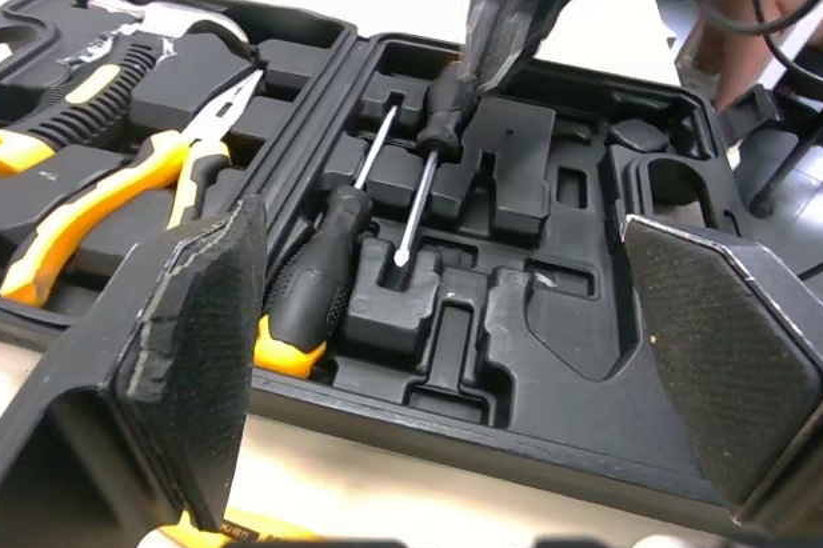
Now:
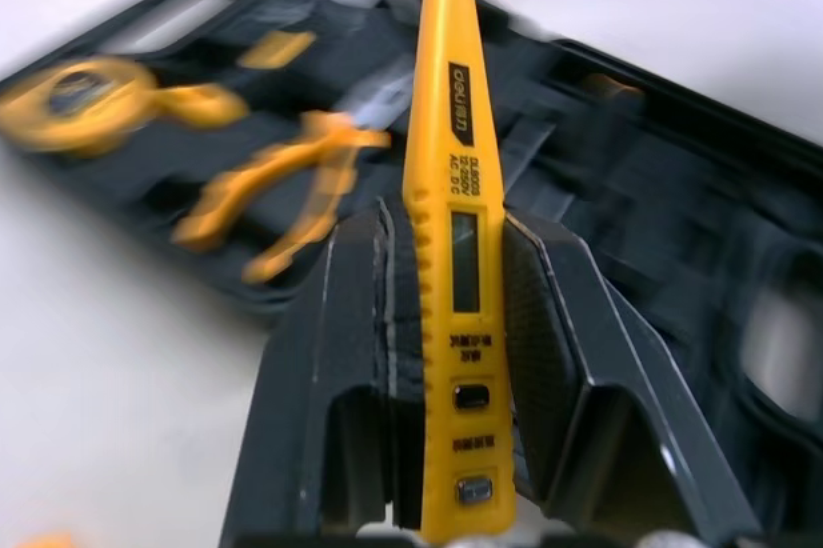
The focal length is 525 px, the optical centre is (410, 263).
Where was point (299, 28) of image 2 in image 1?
[100, 63]
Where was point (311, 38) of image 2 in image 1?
[115, 70]
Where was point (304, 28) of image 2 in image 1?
[106, 62]
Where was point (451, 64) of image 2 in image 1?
moved
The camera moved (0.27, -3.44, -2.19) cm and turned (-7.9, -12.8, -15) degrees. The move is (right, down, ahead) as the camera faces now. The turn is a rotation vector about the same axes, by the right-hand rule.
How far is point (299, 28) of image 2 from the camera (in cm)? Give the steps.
Match in image 1: (100, 63)
Lens distortion: small
With the camera's turn undone = (100, 63) rotated by (7.9, 12.8, 15) degrees = (293, -61)
Disparity in y = -61 − 28 = -89 px
Pixels from centre = -61 − 263 = -324 px
Depth = (focal length × move down − pixels from centre × move ahead) ÷ disparity = (525 × (-3.44) − (-324) × (-2.19)) ÷ (-89) = (-1806 − 709.56) ÷ (-89) = -2515.56 ÷ (-89) = 28.3 cm
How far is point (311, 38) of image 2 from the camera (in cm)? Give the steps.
Match in image 1: (115, 70)
Lens distortion: small
With the camera's turn undone = (115, 70) rotated by (7.9, 12.8, 15) degrees = (305, -51)
Disparity in y = -51 − 38 = -89 px
Pixels from centre = -51 − 263 = -314 px
Depth = (focal length × move down − pixels from centre × move ahead) ÷ disparity = (525 × (-3.44) − (-314) × (-2.19)) ÷ (-89) = (-1806 − 687.66) ÷ (-89) = -2493.66 ÷ (-89) = 28.0 cm
